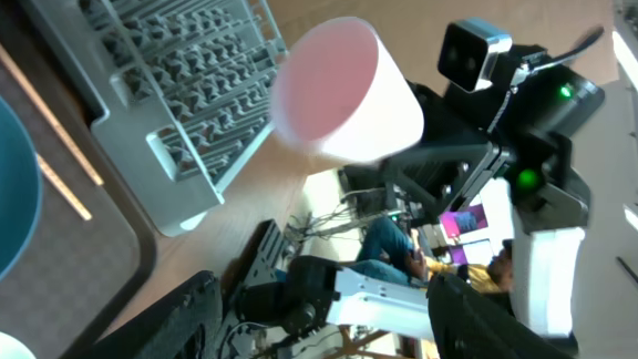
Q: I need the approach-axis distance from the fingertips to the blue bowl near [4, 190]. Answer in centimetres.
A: 16.9 cm
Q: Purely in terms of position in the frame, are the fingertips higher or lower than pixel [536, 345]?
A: Higher
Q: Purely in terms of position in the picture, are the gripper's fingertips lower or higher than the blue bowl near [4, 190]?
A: Lower
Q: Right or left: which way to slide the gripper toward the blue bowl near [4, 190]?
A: Left
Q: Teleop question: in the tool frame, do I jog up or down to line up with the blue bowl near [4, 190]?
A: Down
